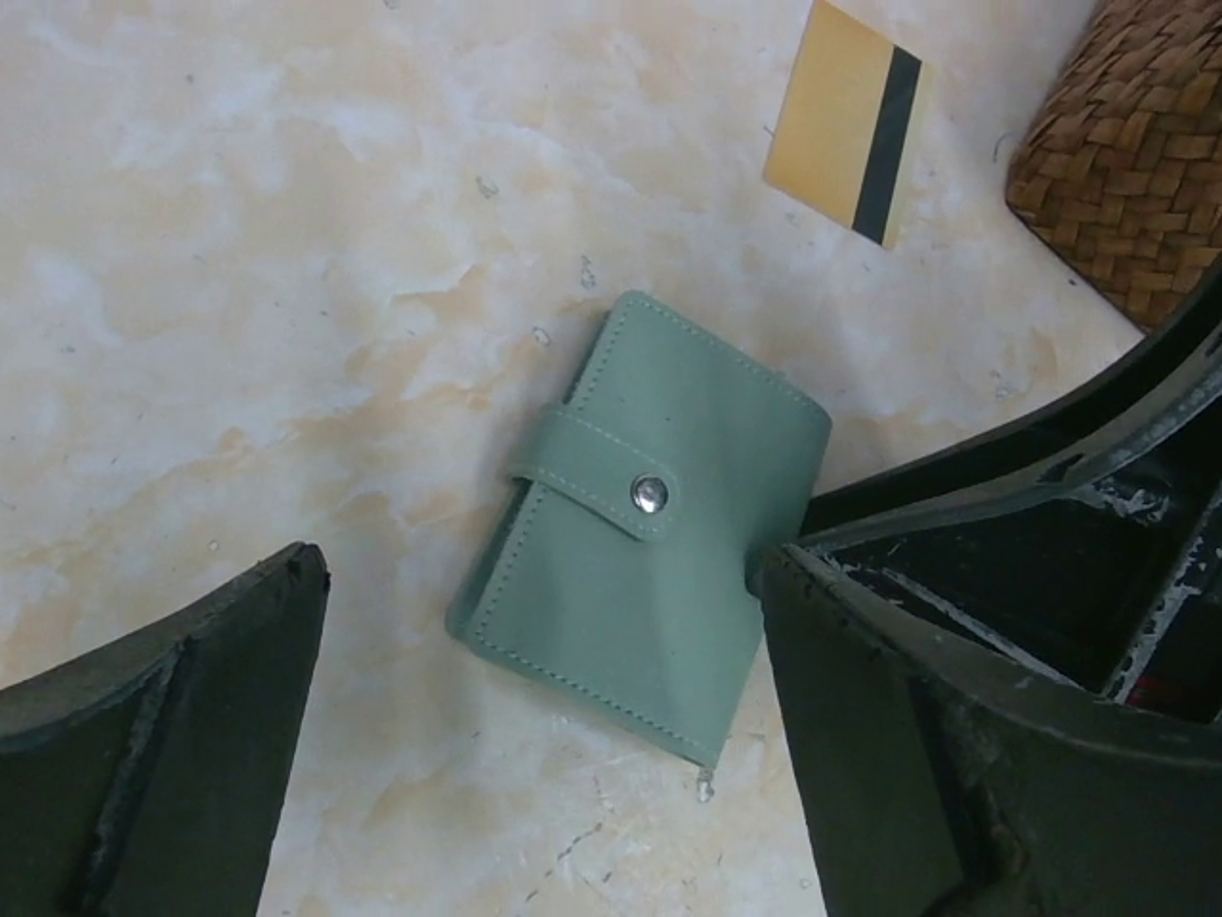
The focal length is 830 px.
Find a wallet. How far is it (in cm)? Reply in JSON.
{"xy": [665, 469], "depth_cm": 21.0}
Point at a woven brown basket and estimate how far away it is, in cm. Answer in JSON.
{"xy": [1171, 172], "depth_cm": 26.1}
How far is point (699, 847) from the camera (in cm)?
21.5
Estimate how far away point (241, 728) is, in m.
0.108
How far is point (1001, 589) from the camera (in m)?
0.174
